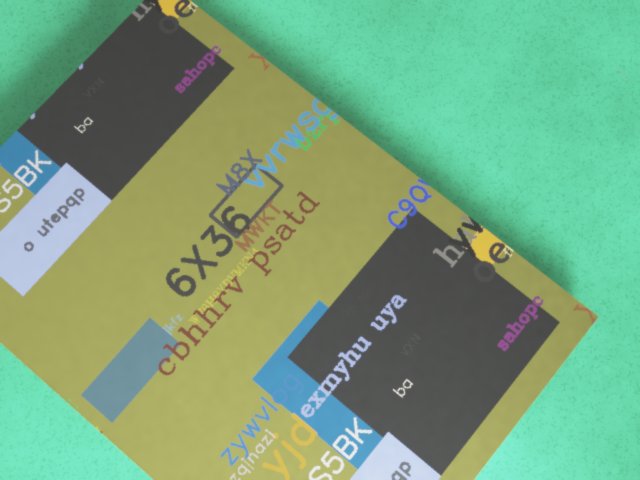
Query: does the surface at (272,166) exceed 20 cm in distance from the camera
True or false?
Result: True.
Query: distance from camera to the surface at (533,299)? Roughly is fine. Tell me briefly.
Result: Somewhere near 36 cm.
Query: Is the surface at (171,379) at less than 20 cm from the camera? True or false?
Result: False.
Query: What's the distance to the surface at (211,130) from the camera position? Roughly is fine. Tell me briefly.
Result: Depth: 37 cm.
